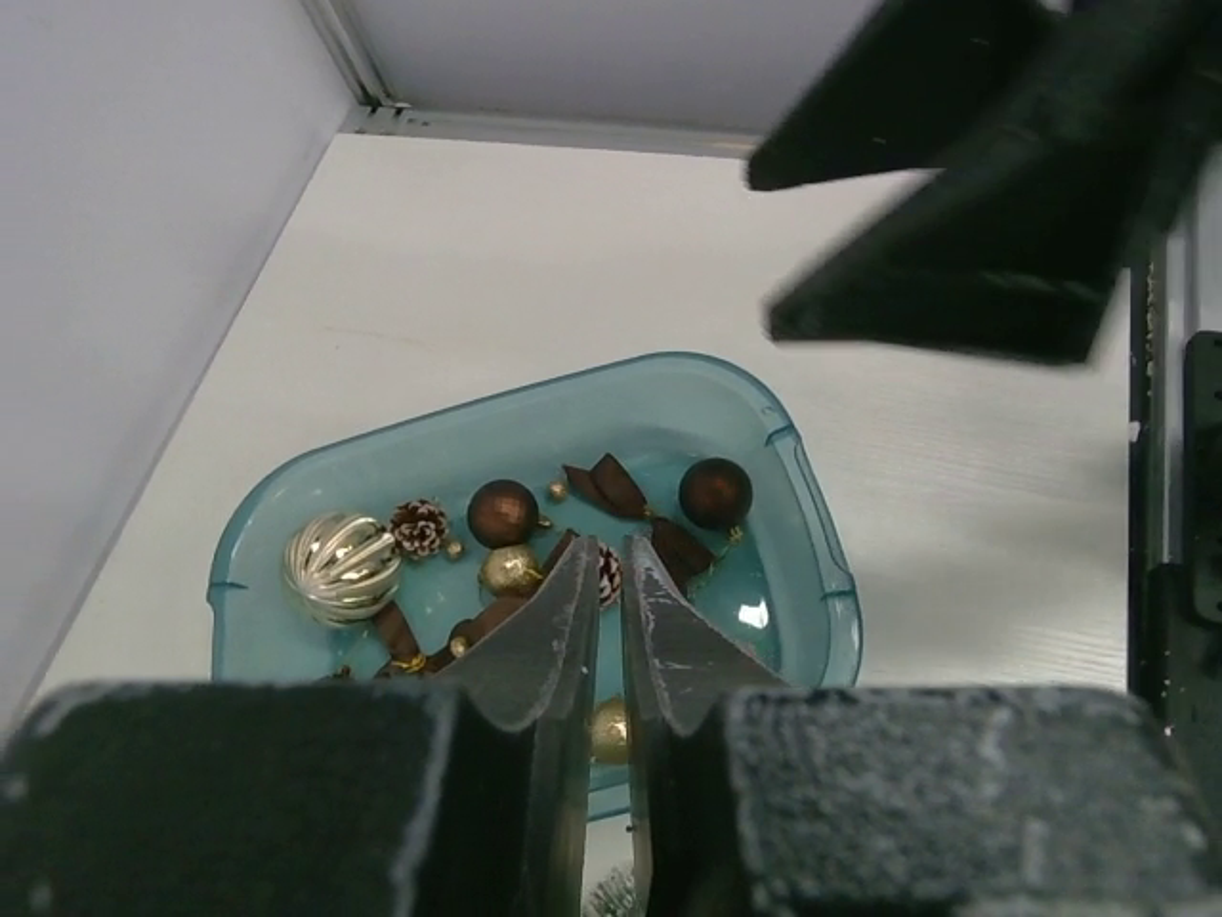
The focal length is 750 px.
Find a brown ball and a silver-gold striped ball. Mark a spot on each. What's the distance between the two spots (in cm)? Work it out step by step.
Brown ball: pixel (505, 512), depth ≈ 48.5 cm
Silver-gold striped ball: pixel (342, 564), depth ≈ 46.2 cm
Difference in the image plane ≈ 10.2 cm
Depth difference = 48.5 - 46.2 = 2.3 cm
Total distance = √(difference in the image plane² + depth difference²) = √(10.2² + 2.3²) = 10.5 cm
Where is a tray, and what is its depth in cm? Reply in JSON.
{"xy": [501, 404], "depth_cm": 47.6}
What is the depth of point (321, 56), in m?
0.715
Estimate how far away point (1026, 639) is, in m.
0.439
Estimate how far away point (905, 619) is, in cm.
45.5
